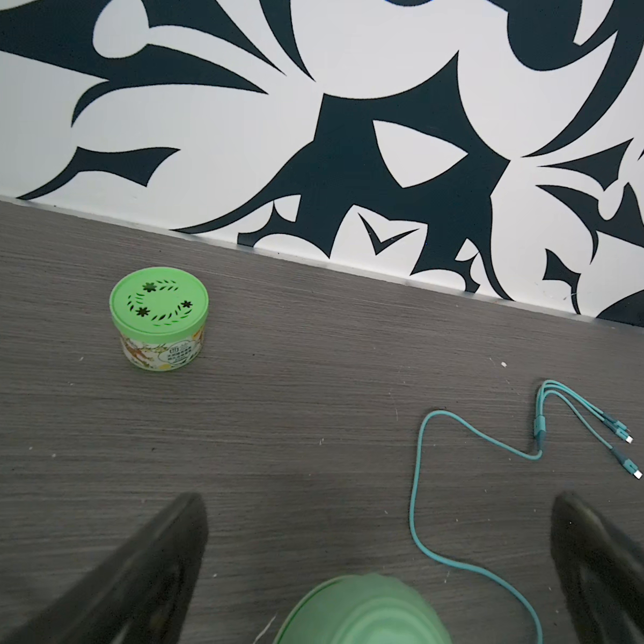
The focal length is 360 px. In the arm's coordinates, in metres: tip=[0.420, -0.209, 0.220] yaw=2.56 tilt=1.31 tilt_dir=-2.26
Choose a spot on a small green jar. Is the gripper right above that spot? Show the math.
Small green jar: pixel (159, 298)
Where the gripper would land: (258, 631)
Gap right in the picture ≈ -0.126 m
Gap up in the picture ≈ 0.179 m
Picture right, in the arm's axes = (cos(yaw), sin(yaw)) = (cos(2.56), sin(2.56)) = (-0.836, 0.549)
Picture up, in the arm's axes = (-sin(yaw), cos(yaw)) = (-0.549, -0.836)
Move = gap right × picture right + gap up × picture up = -0.126 × (-0.836, 0.549) + 0.179 × (-0.549, -0.836) = (0.007, -0.219) m
New position = tip + move = (0.420, -0.209) + (0.007, -0.219) = (0.427, -0.428) m
Distance to move = √(0.007² + (-0.219)²) = 0.219 m
Lined up (within 0.02 m)? 0.219 ≥ 0.02, so no
